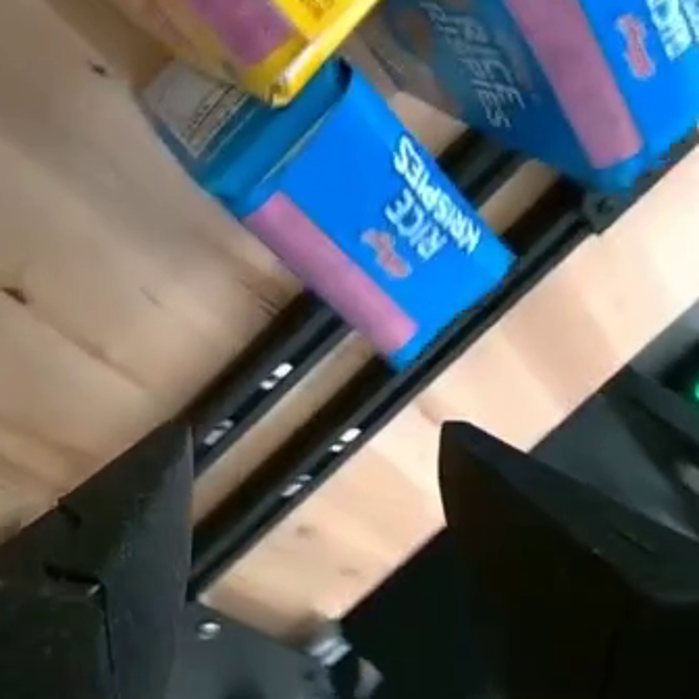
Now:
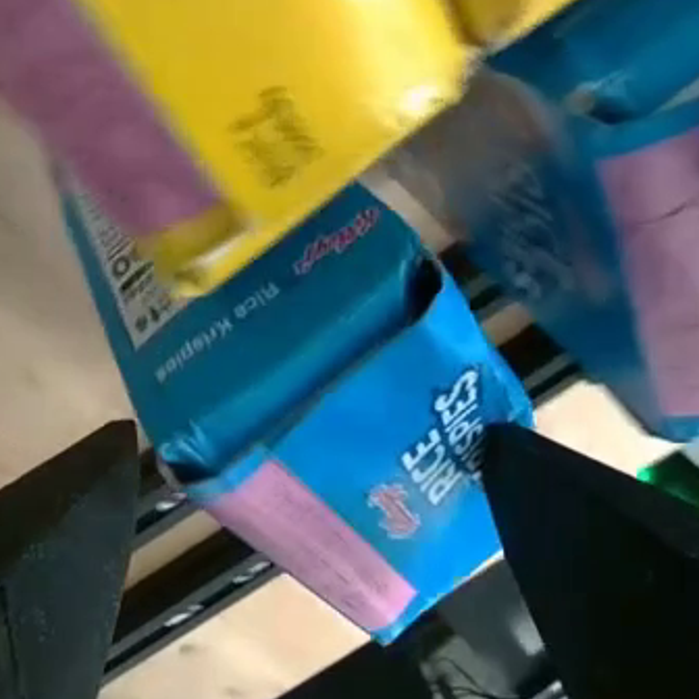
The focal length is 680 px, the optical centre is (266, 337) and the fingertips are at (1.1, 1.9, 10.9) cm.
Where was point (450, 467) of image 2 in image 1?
[433, 230]
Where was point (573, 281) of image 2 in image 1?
[522, 97]
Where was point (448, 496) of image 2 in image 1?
[436, 255]
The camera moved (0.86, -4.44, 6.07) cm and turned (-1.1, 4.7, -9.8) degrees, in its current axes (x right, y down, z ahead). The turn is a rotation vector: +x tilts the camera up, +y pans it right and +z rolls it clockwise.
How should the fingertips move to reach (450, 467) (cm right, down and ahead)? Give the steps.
In image 1: (433, 230)
Lens distortion: small
Without the rotation = (433, 230) rotated by (1.1, -4.7, 9.8) degrees = (392, 244)
Disparity in y = 244 - 467 = -223 px
Pixels from centre = 244 - 337 = -93 px
Depth = (focal length * move down - pixels from centre * move ahead) / disparity = (680 * (-4.44) - (-93) * 6.07) / (-223) = (-3019.2 - (-564.51)) / (-223) = -2454.69 / (-223) = 11.0 cm
Right of the camera = (x - centre x) * depth / focal length = (450 - 266) * 11.0 / 680 = 3.0 cm
Down from the camera = (y - centre y) * depth / focal length = (467 - 337) * 11.0 / 680 = 2.1 cm
Offset = (right, down, depth) - fingertips = (3.0, 2.1, 11.0) - (1.1, 1.9, 10.9) = (1.9, 0.2, 0.1) cm
If I closed now, would that point be between the fingertips? yes
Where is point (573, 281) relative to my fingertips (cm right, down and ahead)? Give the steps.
In image 1: (522, 97)
Lens distortion: small
Without the rotation = (522, 97) rotated by (1.1, -4.7, 9.8) degrees = (499, 131)
Disparity in y = 131 - 281 = -150 px
Pixels from centre = 131 - 337 = -206 px
Depth = (focal length * move down - pixels from centre * move ahead) / disparity = (680 * (-4.44) - (-206) * 6.07) / (-150) = (-3019.2 - (-1250.42)) / (-150) = -1768.78 / (-150) = 11.8 cm
Right of the camera = (x - centre x) * depth / focal length = (573 - 266) * 11.8 / 680 = 5.3 cm
Down from the camera = (y - centre y) * depth / focal length = (281 - 337) * 11.8 / 680 = -1.0 cm
Offset = (right, down, depth) - fingertips = (5.3, -1.0, 11.8) - (1.1, 1.9, 10.9) = (4.2, -2.9, 0.9) cm
If I closed now, would that point be between the fingertips? no
